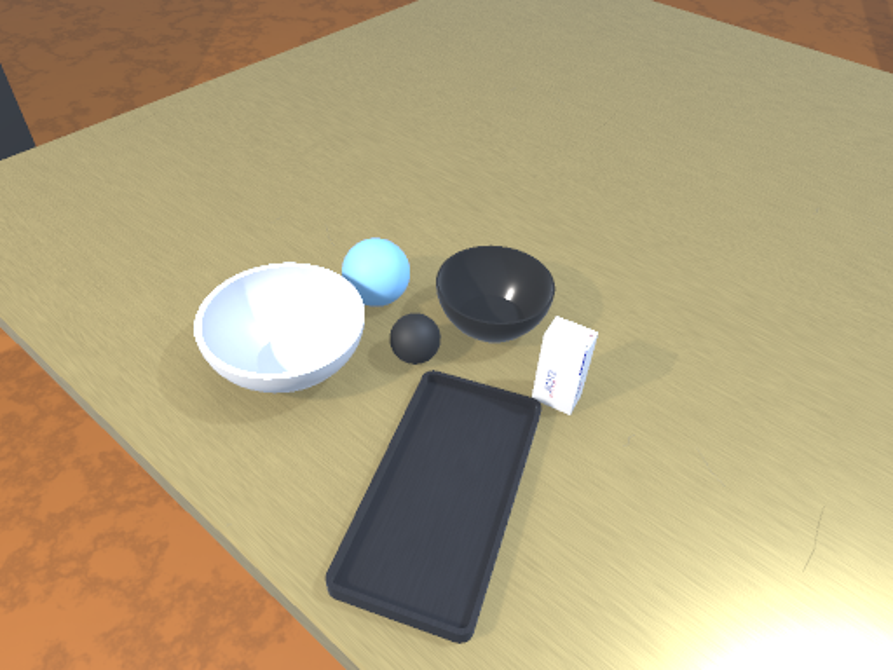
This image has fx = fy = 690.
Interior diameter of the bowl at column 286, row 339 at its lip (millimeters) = 113
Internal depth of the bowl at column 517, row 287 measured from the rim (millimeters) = 38
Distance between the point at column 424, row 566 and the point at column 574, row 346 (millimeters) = 173
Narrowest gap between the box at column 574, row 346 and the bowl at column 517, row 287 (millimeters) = 26
